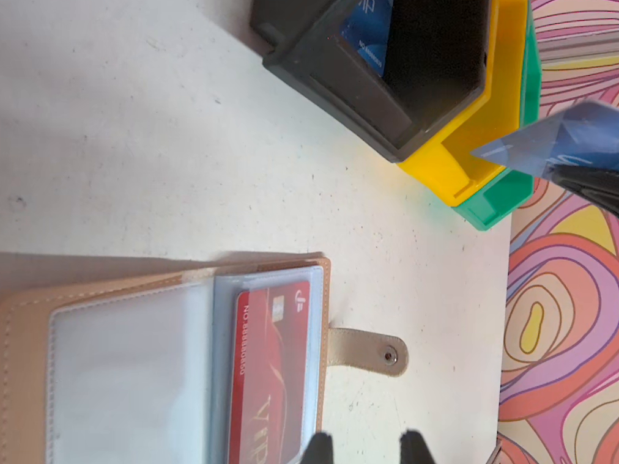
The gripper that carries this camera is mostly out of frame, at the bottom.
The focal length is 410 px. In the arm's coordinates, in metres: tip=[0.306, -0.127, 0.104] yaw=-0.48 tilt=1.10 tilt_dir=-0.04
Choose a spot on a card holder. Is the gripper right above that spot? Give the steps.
Card holder: at (21, 403)
Spot straight below the gripper: (135, 380)
Gap right in the image ≈ -0.031 m
Gap up in the image ≈ 0.007 m (measured in the arm's xy plane; from this camera angle, the point appears below the landing spot)
Image right, in the arm's axes = (cos(yaw), sin(yaw)) = (cos(-0.48), sin(-0.48)) = (0.887, -0.462)
Image up, in the arm's axes = (-sin(yaw), cos(yaw)) = (0.462, 0.887)
Move = gap right × image right + gap up × image up = -0.031 × (0.887, -0.462) + 0.007 × (0.462, 0.887) = (-0.024, 0.021) m
Goal = tip + move = (0.306, -0.127) + (-0.024, 0.021) = (0.282, -0.106) m
Length of the move = √((-0.024)² + 0.021²) = 0.032 m
Lined up (within 0.02 m)? 0.032 ≥ 0.02, so no
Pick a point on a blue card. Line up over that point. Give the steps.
Blue card: at (615, 143)
Spot straight below the gripper: (135, 380)
Gap right in the image ≈ 0.090 m
Gap up in the image ≈ 0.074 m
Image right, in the arm's axes = (cos(yaw), sin(yaw)) = (cos(-0.48), sin(-0.48)) = (0.887, -0.462)
Image up, in the arm's axes = (-sin(yaw), cos(yaw)) = (0.462, 0.887)
Move = gap right × image right + gap up × image up = 0.090 × (0.887, -0.462) + 0.074 × (0.462, 0.887) = (0.114, 0.024) m
Goal = tip + move = (0.306, -0.127) + (0.114, 0.024) = (0.420, -0.103) m
Length of the move = √(0.114² + 0.024²) = 0.116 m
Already lined up (within 0.02 m)? 0.116 ≥ 0.02, so no
